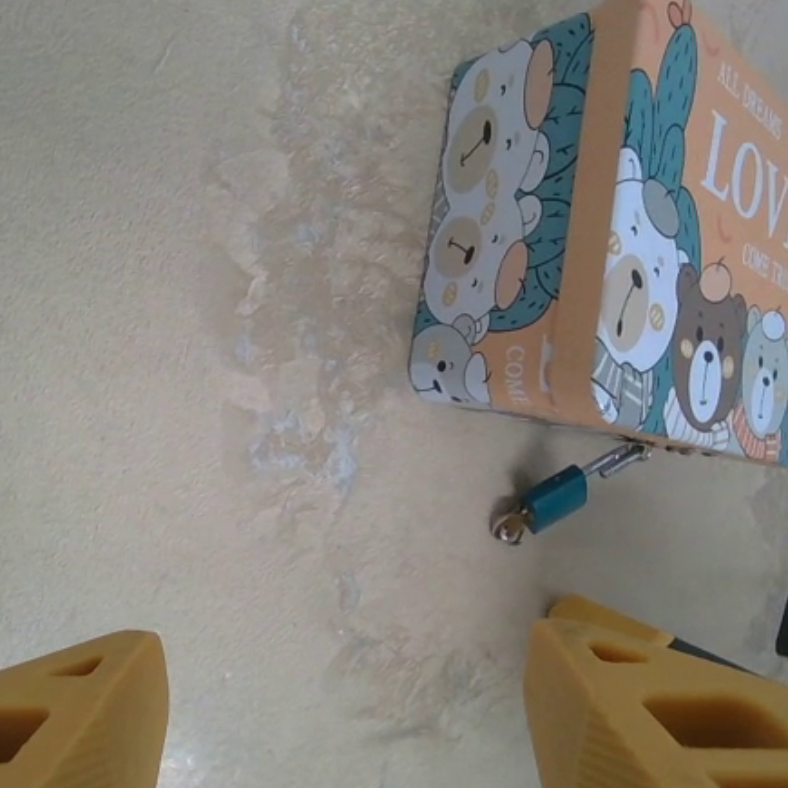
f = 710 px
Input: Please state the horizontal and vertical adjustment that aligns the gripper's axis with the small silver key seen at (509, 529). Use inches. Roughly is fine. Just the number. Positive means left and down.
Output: (-3, 4)
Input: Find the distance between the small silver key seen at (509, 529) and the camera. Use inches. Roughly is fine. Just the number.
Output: 11
